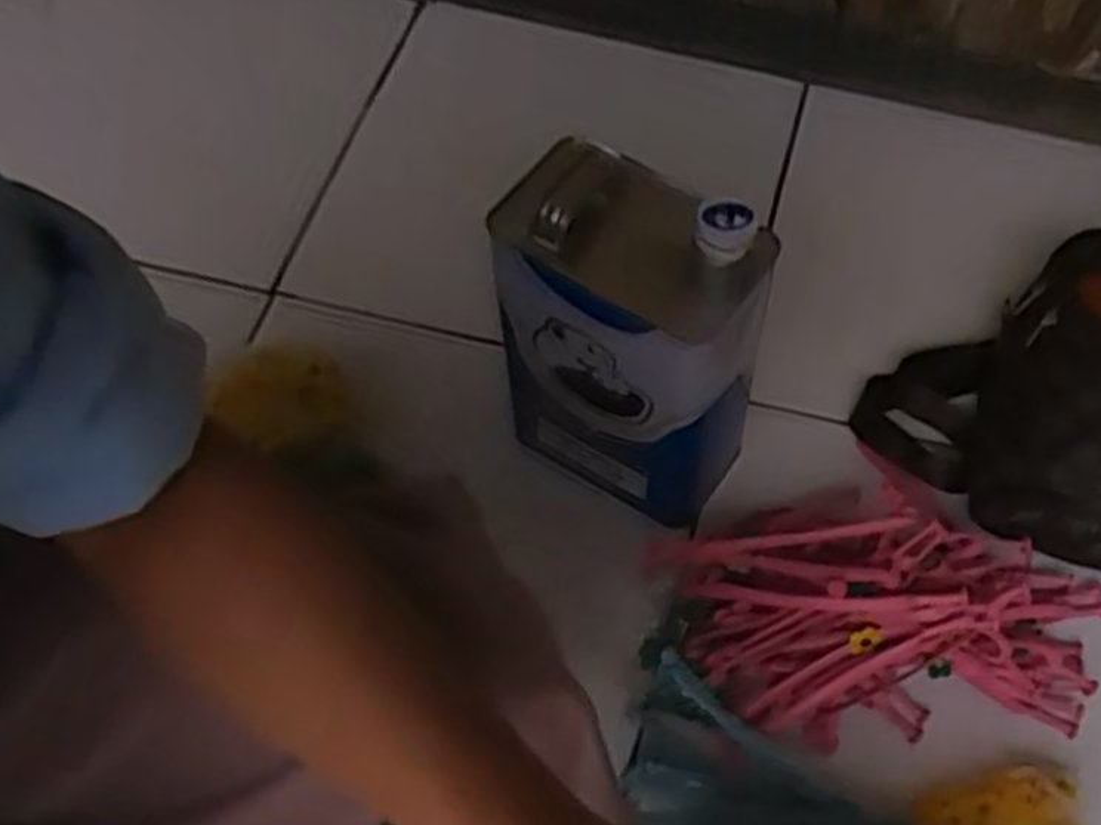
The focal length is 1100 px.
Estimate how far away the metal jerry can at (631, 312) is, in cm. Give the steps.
Opposite edges: (634, 158), (634, 509)
True size ≈ 25.0 cm
Size in the image = 509 - 158 = 351 px
Distance = focal length × true size / size in the image = 1100 × 25.0 / 351 = 78.3 cm
